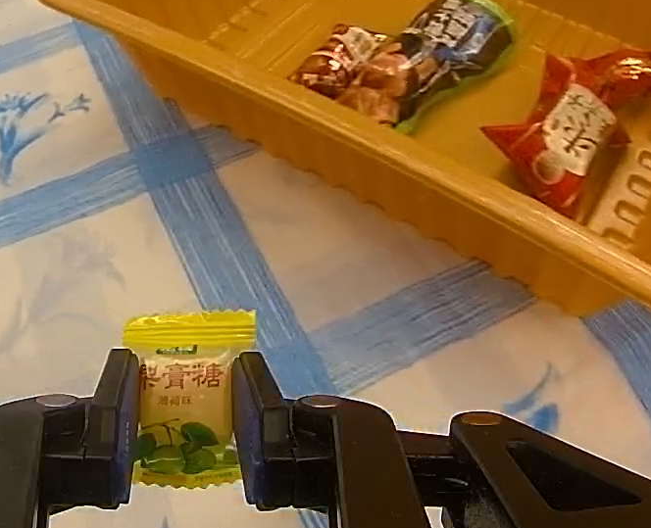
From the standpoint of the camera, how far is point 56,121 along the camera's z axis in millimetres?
314

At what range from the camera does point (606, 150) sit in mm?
295

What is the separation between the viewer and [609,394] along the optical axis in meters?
0.234

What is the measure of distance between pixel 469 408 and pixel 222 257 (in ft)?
0.344

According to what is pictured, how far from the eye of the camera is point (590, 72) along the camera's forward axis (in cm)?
30.6

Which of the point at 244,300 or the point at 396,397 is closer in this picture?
the point at 396,397

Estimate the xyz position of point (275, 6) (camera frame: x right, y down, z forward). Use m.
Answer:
(-0.023, -0.130, 0.356)

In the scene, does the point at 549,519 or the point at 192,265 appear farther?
the point at 192,265

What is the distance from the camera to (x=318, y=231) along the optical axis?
275mm

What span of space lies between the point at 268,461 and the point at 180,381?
3.8 centimetres

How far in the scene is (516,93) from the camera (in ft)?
1.039

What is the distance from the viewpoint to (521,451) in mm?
88

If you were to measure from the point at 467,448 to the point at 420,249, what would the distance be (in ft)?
0.605

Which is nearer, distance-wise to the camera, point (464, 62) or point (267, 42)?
point (464, 62)

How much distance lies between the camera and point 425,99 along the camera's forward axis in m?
0.299

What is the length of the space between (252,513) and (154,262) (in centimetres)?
10.4

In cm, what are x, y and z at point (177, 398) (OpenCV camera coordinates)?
(-2.6, 2.4, 12.7)

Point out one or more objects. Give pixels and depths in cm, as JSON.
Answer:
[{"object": "brown-red candy", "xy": [344, 75], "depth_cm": 30.1}, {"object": "dark blue-green pack", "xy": [457, 41], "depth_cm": 30.9}, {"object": "yellow candy", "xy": [187, 394], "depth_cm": 12.8}, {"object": "red twist-wrapped snack", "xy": [575, 129], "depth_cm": 26.4}]
